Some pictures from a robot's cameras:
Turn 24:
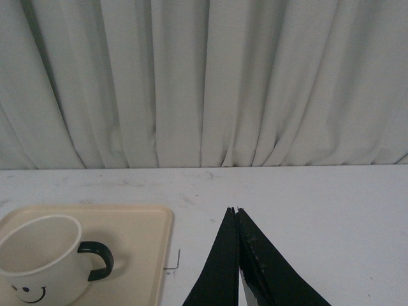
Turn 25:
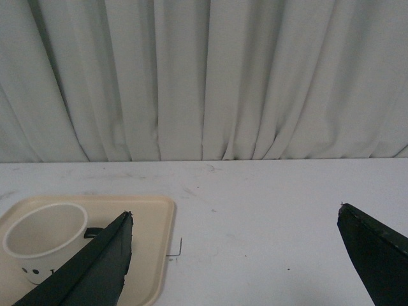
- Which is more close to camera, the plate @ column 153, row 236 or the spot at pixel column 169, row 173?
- The plate @ column 153, row 236
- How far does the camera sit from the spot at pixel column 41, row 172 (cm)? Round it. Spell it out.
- Fifty-eight centimetres
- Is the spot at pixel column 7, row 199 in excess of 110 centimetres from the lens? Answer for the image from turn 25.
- No
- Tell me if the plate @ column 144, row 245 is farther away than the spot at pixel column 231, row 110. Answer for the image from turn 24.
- No
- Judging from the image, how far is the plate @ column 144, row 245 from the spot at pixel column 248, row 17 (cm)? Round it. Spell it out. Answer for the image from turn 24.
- Forty-two centimetres
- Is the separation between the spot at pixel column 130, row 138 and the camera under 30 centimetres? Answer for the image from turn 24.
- No
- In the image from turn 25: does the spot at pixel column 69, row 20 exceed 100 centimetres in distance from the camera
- No
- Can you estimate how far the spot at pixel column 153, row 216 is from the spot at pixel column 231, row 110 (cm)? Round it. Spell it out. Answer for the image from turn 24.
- Twenty-six centimetres
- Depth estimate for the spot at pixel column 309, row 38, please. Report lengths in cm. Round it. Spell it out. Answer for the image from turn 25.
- Forty-five centimetres
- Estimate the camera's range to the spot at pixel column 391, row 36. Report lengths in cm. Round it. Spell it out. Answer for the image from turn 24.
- Forty-five centimetres
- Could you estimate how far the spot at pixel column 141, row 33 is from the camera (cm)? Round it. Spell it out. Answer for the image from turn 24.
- Forty-three centimetres
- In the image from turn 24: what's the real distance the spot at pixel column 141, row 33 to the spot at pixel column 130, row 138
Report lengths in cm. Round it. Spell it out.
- Twenty-one centimetres
